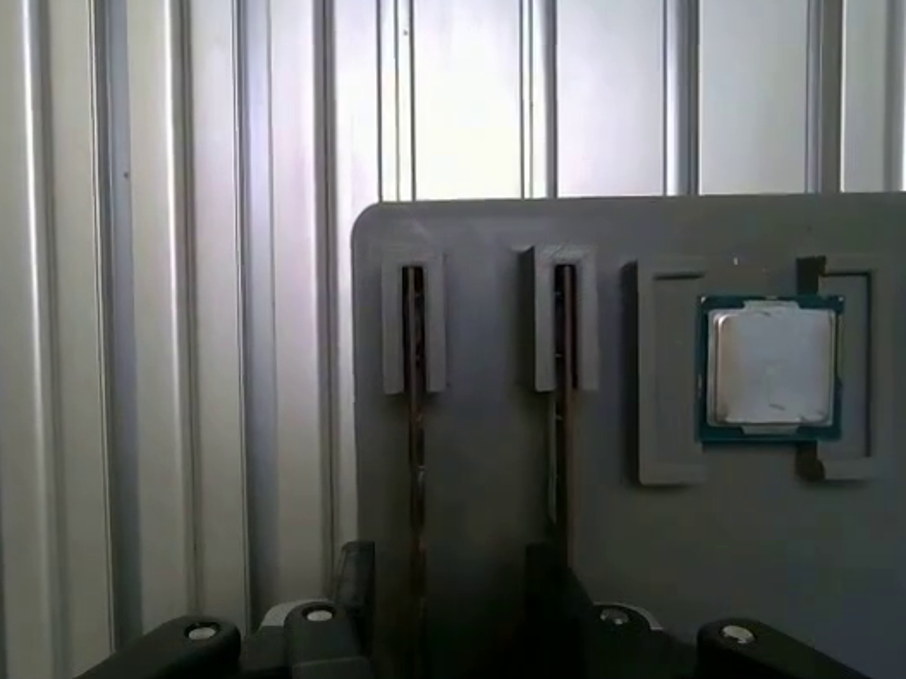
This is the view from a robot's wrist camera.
How wide does the hand have to open to take the square silver processor at (771, 348) in metres? Just the number. Answer: 0.032
For this image, determine the depth of the square silver processor at (771, 348). Answer in metres. Just the number. Answer: 0.169
